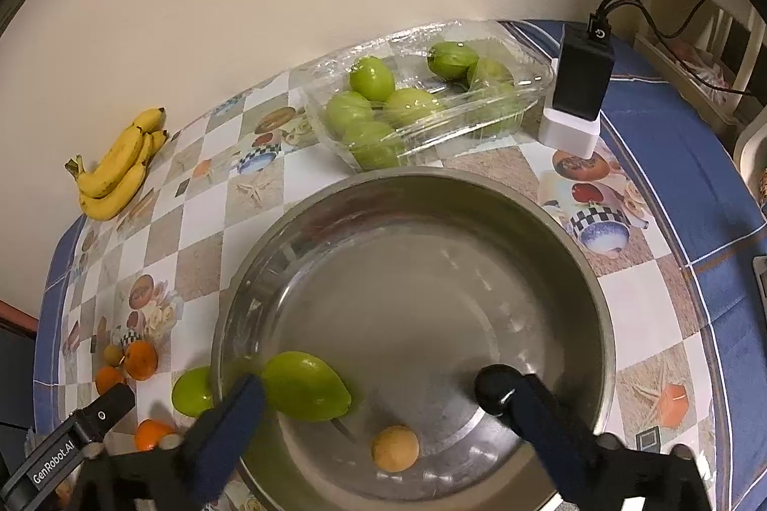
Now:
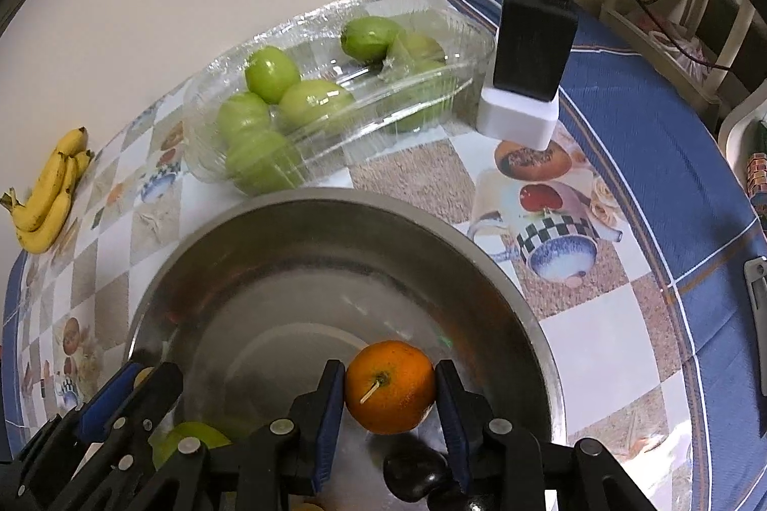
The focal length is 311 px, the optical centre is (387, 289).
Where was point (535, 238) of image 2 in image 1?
[583, 221]
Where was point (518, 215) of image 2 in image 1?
[570, 204]
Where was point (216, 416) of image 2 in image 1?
[314, 352]
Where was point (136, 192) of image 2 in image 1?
[231, 166]
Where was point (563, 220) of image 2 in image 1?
[603, 210]
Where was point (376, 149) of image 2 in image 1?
[462, 149]
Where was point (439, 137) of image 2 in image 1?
[510, 143]
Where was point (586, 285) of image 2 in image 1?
[622, 257]
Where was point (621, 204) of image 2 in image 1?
[647, 202]
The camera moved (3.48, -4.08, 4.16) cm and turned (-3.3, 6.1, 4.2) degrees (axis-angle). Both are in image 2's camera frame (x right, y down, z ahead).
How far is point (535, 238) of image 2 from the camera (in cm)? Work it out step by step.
In image 1: (583, 221)
Lens distortion: too large to triangulate
Depth ~ 15.3 cm
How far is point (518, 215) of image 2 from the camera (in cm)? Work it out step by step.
In image 1: (570, 204)
Lens distortion: too large to triangulate
Depth ~ 15.7 cm
